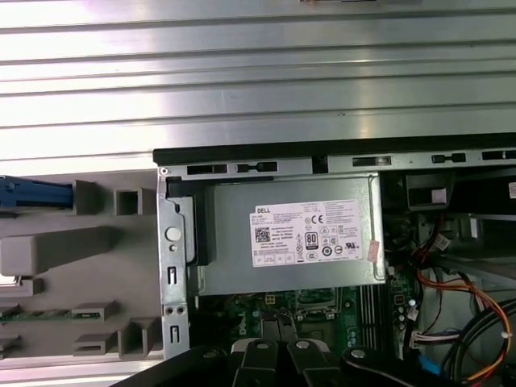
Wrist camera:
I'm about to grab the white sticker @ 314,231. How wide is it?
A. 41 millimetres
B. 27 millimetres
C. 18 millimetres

A.

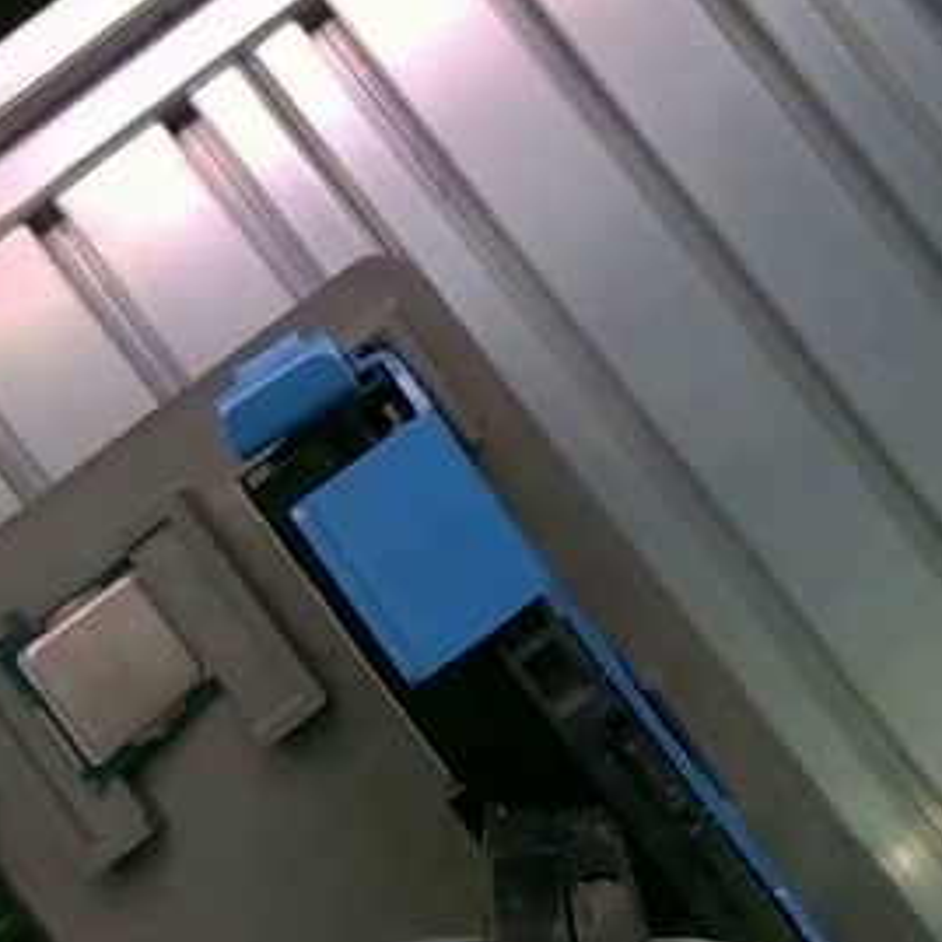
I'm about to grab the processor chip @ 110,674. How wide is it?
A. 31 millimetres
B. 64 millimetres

A.

